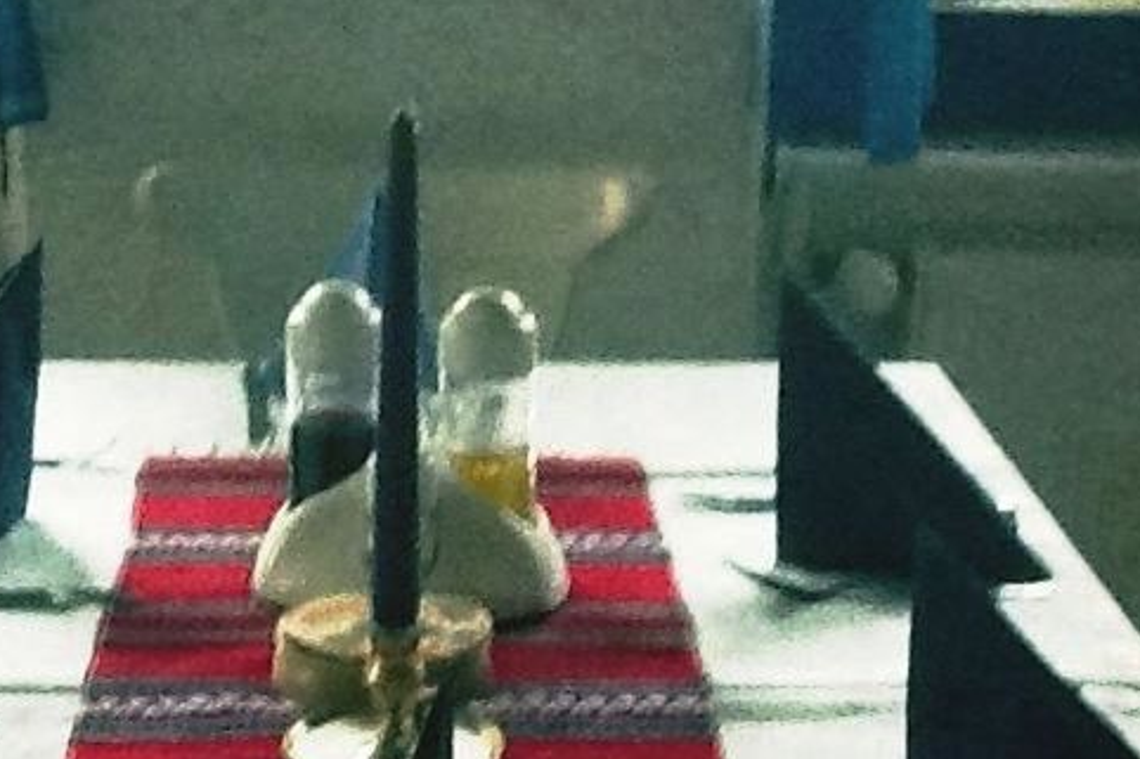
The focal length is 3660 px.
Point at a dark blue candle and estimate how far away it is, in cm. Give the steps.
Location: (400, 396)
Edge pixels: (396, 627), (405, 112)
Apparent size = sqrt((405 - 396)^2 + (627 - 112)^2) = 515 px
Physical size: about 24.6 cm
Depth = focal length * physical size / apparent size = 3660 * 24.6 / 515 = 174.8 cm
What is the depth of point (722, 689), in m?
1.980
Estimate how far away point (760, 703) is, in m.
1.962
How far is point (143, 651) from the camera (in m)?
2.028
